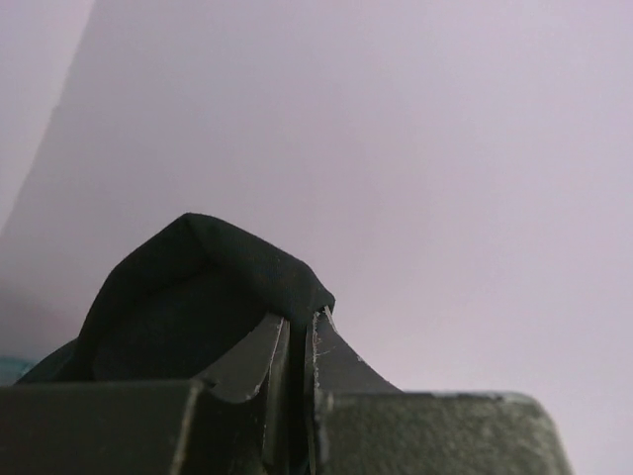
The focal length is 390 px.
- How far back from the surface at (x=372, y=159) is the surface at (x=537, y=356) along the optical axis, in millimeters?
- 138 mm
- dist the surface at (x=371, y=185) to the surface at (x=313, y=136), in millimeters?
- 73 mm
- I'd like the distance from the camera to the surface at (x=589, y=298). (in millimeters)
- 456 mm
